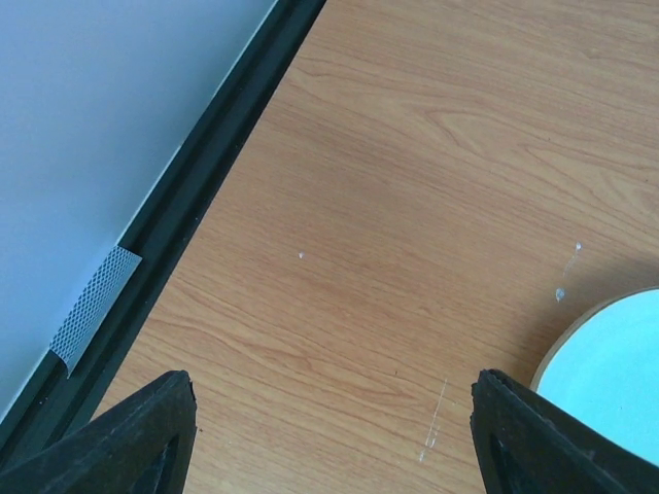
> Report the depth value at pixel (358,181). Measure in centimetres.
It's roughly 26.6 cm from the lens.
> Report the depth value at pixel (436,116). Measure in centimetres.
It's roughly 27.8 cm from the lens.
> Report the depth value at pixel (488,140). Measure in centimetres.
It's roughly 27.3 cm from the lens.
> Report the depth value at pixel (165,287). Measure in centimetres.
It's roughly 24.7 cm from the lens.
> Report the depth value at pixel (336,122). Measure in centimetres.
It's roughly 27.8 cm from the lens.
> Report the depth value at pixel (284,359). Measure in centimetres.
It's roughly 23.5 cm from the lens.
